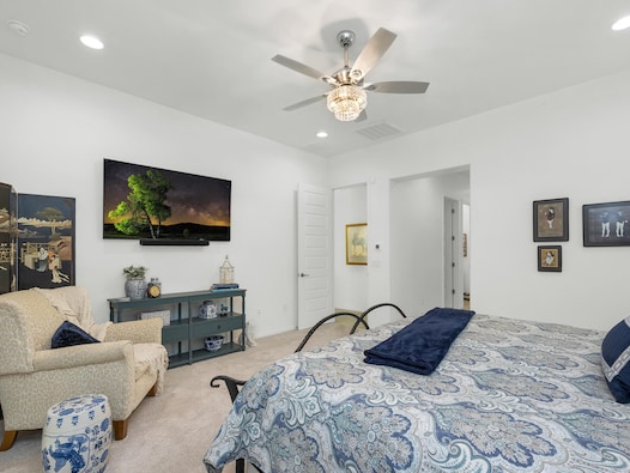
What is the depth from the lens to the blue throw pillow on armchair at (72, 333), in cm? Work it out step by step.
Edges: (50, 347), (100, 341)
Actual size across the line of sight ≈ 34.2 cm
Size in the image = √((100 - 50)² + (347 - 341)²) = 50 px
Focal length ≈ 330 px
Depth = focal length × actual size / size in the image = 330 × 34.2 / 50 = 225.7 cm
